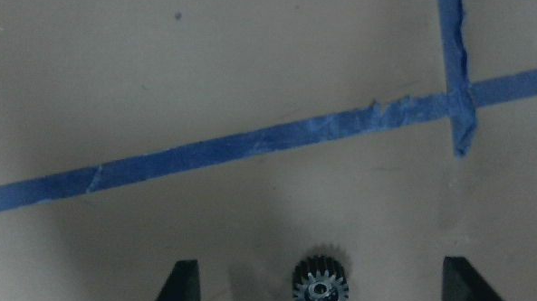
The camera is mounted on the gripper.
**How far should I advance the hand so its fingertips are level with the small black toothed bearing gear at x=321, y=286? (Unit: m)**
0.007 m

